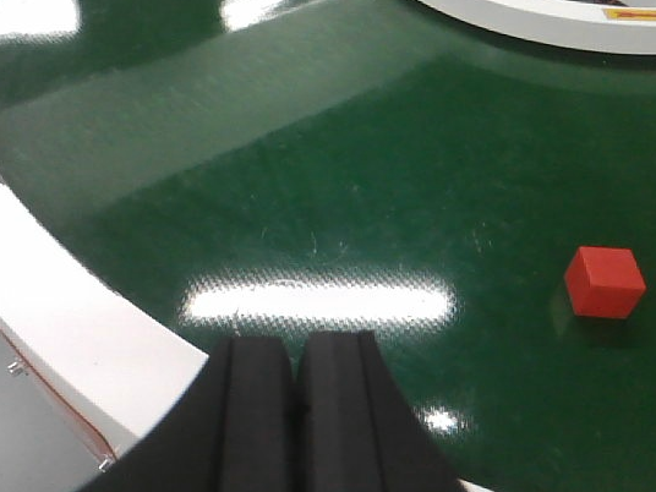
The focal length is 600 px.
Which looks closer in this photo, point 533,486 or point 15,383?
point 533,486

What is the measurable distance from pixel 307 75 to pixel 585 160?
27.7cm

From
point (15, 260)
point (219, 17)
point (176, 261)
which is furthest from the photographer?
point (219, 17)

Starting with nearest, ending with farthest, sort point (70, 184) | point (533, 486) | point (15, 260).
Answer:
1. point (533, 486)
2. point (15, 260)
3. point (70, 184)

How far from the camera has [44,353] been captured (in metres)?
0.36

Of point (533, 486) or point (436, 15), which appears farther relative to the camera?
point (436, 15)

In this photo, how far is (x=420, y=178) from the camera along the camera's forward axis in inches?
20.56

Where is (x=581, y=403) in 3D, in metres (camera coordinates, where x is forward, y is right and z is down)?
(0.393, 0.157, 0.098)

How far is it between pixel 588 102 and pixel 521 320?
0.28 meters

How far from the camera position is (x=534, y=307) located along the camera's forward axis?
43.8cm

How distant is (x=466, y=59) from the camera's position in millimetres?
641

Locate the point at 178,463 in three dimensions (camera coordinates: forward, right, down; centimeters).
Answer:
(7.6, -1.9, 2.7)

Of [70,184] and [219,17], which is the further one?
[219,17]

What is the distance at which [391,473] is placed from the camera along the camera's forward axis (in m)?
0.08

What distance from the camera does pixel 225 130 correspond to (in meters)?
0.56

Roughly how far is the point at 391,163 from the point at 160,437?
469 millimetres

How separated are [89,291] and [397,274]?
0.22 metres

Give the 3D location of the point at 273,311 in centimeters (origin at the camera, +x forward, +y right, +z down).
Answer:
(42.9, -3.9, 4.7)

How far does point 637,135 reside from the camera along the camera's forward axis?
56.6 centimetres

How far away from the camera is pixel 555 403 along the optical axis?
39.2 cm

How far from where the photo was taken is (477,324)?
1.402 feet

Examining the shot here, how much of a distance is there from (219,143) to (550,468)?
14.38 inches

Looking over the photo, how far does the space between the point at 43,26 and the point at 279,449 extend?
725 mm
